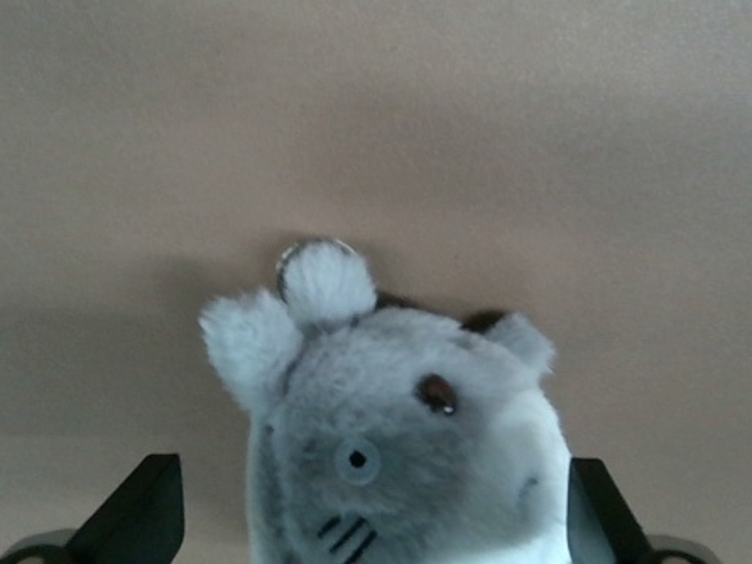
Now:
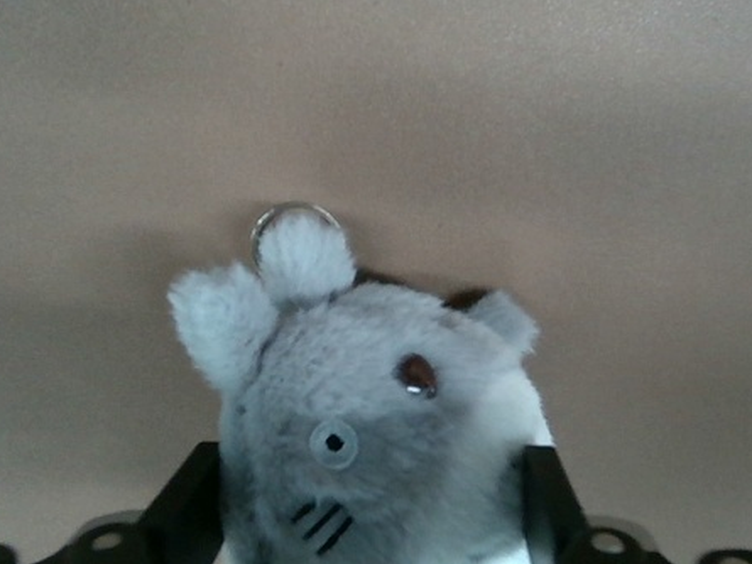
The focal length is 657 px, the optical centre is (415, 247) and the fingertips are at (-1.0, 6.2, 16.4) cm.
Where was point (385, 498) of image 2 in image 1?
[406, 512]
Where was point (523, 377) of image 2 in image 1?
[540, 396]
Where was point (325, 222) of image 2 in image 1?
[346, 253]
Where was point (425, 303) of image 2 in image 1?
[443, 325]
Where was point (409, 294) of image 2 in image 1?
[428, 317]
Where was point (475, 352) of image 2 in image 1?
[492, 371]
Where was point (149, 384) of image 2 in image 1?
[180, 402]
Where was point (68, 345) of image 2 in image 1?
[101, 364]
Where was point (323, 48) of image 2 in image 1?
[344, 91]
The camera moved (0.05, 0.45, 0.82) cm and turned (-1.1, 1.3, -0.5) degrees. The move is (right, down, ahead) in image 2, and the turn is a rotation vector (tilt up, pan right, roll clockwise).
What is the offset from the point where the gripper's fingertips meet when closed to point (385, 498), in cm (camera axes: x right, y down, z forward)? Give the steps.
Same point in image 1: (406, 512)
Lens distortion: small
With the camera's turn undone = (406, 512) rotated by (1.1, -1.3, 0.5) degrees = (389, 497)
Disparity in x = 389 - 385 = 4 px, too small to triangulate
Depth: about 13.3 cm
Right of the camera = (x - centre x) * depth / focal length = (385 - 415) * 13.3 / 657 = -0.6 cm
Down from the camera = (y - centre y) * depth / focal length = (498 - 247) * 13.3 / 657 = 5.1 cm
Offset = (right, down, depth) - fingertips = (-0.6, 5.1, 13.3) - (-1.0, 6.2, 16.4) = (0.4, -1.1, -3.1) cm
If I closed now, would that point be between the fingertips? maybe
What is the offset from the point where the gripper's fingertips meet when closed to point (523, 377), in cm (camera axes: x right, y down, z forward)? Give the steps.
Same point in image 1: (540, 396)
Lens distortion: small
With the camera's turn undone = (540, 396) rotated by (1.1, -1.3, 0.5) degrees = (523, 383)
Disparity in y = 383 - 377 = 6 px, too small to triangulate
Depth: about 15.6 cm
Right of the camera = (x - centre x) * depth / focal length = (523 - 415) * 15.6 / 657 = 2.6 cm
Down from the camera = (y - centre y) * depth / focal length = (377 - 247) * 15.6 / 657 = 3.1 cm
Offset = (right, down, depth) - fingertips = (2.6, 3.1, 15.6) - (-1.0, 6.2, 16.4) = (3.6, -3.1, -0.8) cm
If I closed now, would that point be between the fingertips? no
